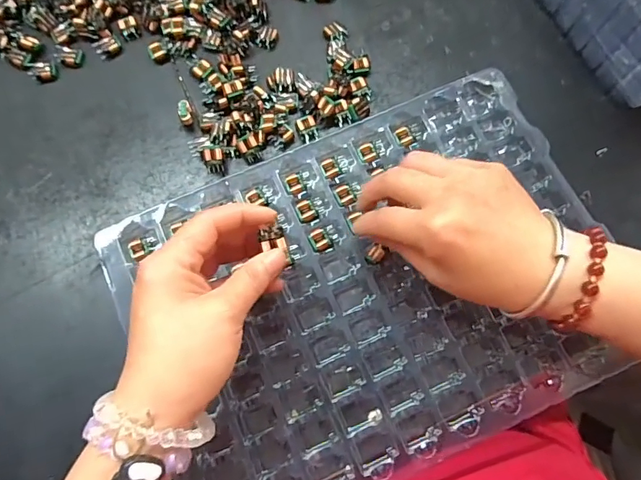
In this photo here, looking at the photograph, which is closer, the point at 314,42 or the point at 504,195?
the point at 504,195

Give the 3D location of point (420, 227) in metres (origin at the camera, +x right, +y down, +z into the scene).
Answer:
(0.053, -0.006, 0.236)

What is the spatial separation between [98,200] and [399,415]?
0.27 meters

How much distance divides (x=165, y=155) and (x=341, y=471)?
0.27 meters

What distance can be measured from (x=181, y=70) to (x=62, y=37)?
0.10 metres

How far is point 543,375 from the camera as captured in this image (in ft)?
1.00

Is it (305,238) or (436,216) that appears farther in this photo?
(305,238)

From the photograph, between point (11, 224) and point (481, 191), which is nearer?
point (481, 191)

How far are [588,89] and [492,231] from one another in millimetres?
225

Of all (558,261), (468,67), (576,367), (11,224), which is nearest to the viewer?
(558,261)

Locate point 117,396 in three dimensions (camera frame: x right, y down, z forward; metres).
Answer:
(-0.095, 0.073, 0.207)

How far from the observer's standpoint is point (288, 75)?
0.35 meters

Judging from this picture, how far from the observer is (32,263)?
0.33m

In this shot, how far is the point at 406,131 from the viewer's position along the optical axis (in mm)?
346

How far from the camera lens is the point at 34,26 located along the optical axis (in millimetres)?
371

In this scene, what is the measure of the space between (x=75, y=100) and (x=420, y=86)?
0.934 ft

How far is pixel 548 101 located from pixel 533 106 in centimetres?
1.4

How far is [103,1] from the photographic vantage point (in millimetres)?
370

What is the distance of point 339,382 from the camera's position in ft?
1.01

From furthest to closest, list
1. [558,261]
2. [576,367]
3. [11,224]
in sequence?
[11,224]
[576,367]
[558,261]

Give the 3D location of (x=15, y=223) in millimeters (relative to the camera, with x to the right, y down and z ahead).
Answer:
(-232, -13, 338)

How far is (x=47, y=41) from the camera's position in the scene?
372 millimetres

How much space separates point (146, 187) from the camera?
13.62 inches
